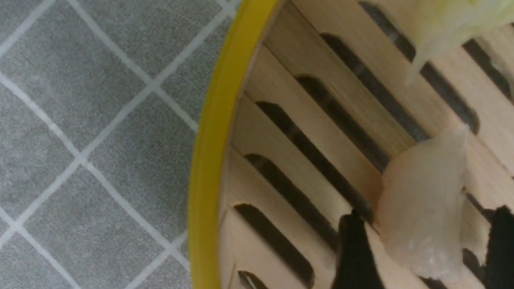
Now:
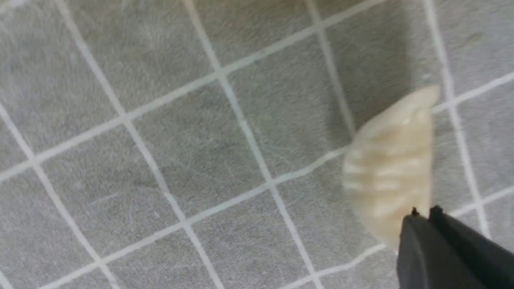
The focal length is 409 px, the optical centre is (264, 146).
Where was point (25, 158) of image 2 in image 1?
out of view
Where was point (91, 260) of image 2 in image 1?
out of view
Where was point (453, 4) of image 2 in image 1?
out of view
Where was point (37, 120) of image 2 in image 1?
out of view
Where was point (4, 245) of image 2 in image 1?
out of view
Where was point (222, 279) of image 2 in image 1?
out of view
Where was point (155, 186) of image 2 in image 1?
out of view
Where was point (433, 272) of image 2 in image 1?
on the gripper
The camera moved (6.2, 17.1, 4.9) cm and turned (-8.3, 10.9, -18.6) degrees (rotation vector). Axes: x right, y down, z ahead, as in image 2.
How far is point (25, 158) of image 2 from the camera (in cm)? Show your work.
Same point in image 1: out of view, so can't triangulate
Depth: about 15.6 cm
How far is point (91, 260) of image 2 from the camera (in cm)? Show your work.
Same point in image 1: out of view, so can't triangulate
Depth: about 17.1 cm
